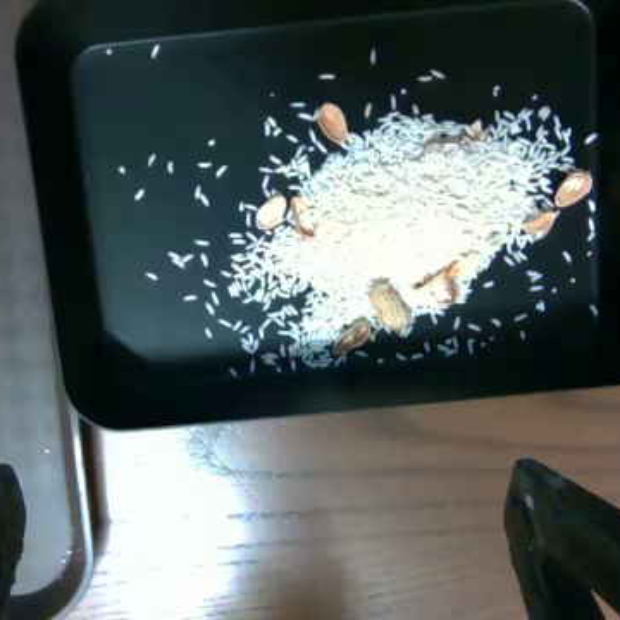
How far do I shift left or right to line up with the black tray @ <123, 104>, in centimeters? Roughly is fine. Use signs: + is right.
-6

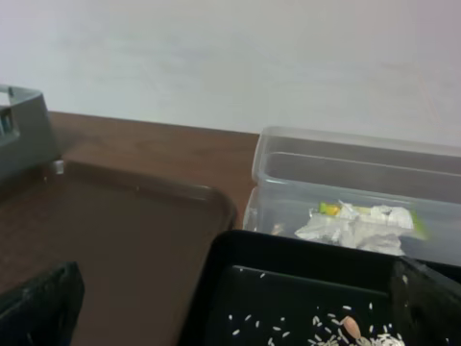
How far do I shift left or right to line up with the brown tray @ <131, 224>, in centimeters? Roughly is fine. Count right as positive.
-12

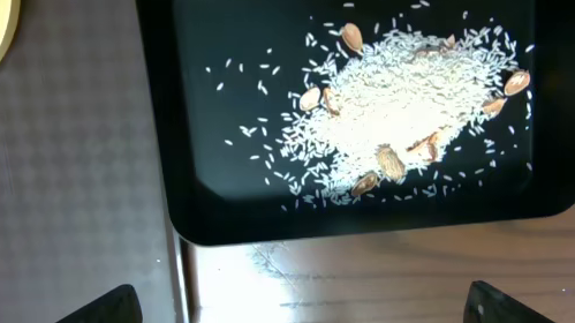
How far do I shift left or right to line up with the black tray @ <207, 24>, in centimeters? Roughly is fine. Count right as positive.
-6

